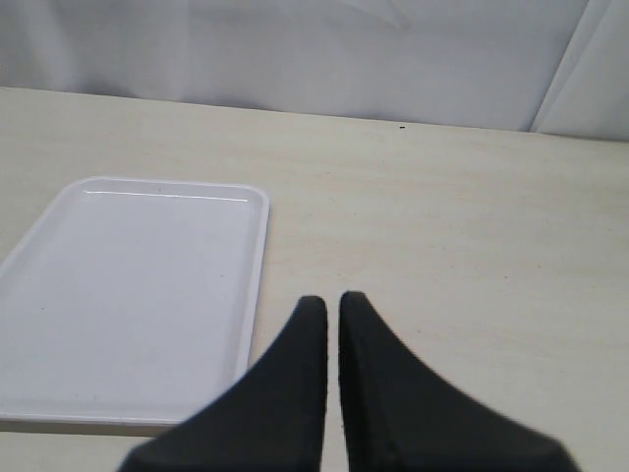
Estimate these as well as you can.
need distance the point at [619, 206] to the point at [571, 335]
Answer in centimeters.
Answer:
23
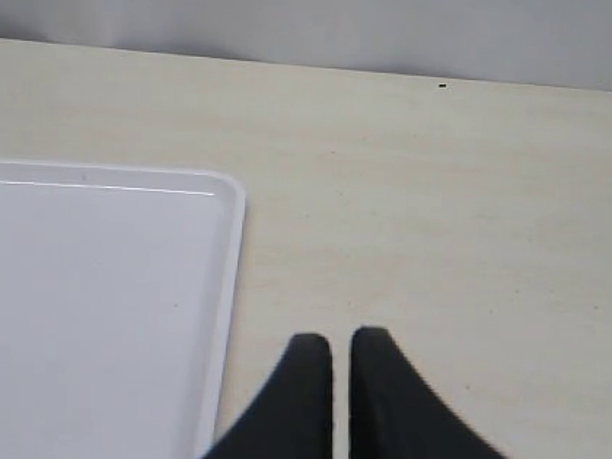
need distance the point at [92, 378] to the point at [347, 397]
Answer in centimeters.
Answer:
26
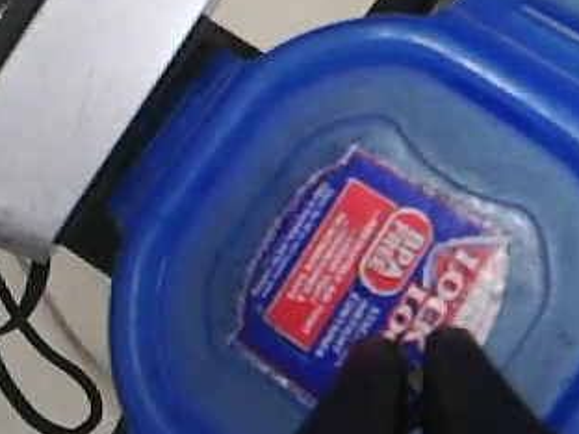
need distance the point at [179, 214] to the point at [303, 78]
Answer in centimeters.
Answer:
3
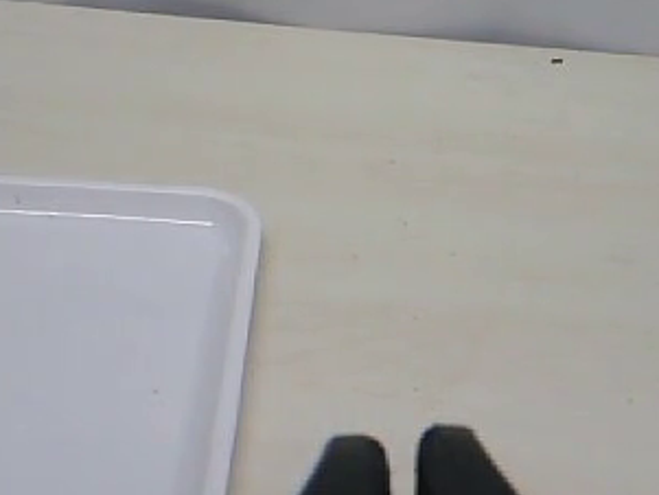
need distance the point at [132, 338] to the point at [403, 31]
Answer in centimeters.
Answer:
33
